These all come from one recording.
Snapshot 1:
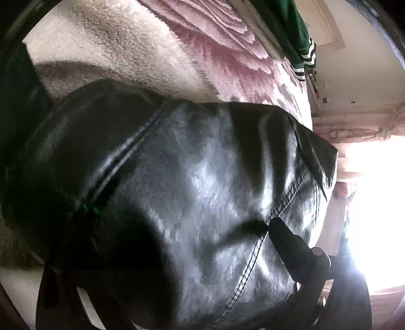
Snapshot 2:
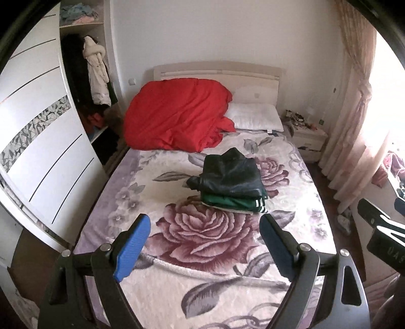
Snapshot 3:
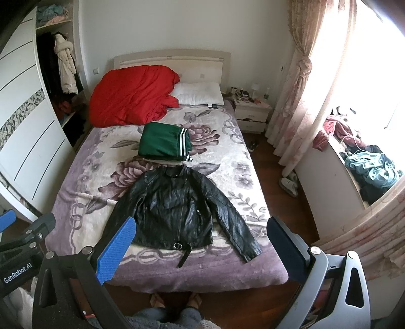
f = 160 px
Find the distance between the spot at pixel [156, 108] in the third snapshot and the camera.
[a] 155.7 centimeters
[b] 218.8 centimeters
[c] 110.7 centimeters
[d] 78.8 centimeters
[c] 110.7 centimeters

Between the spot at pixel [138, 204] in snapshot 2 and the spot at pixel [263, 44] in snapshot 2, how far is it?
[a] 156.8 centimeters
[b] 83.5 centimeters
[a] 156.8 centimeters

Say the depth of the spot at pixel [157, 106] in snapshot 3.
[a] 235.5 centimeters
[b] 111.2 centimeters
[b] 111.2 centimeters

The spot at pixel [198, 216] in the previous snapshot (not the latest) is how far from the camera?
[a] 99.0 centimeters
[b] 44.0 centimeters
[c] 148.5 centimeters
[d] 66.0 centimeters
[d] 66.0 centimeters

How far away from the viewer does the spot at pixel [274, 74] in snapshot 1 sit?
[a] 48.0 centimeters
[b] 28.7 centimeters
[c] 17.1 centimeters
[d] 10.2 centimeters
[b] 28.7 centimeters

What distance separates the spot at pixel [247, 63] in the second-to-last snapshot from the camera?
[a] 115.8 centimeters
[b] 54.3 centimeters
[a] 115.8 centimeters

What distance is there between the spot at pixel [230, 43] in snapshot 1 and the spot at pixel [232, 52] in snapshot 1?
1.6 centimeters

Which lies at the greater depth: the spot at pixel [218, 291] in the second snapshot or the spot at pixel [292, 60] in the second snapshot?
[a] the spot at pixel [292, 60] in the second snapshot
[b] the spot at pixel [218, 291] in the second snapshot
[a] the spot at pixel [292, 60] in the second snapshot

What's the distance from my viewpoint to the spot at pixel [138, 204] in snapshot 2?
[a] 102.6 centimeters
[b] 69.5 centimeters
[b] 69.5 centimeters

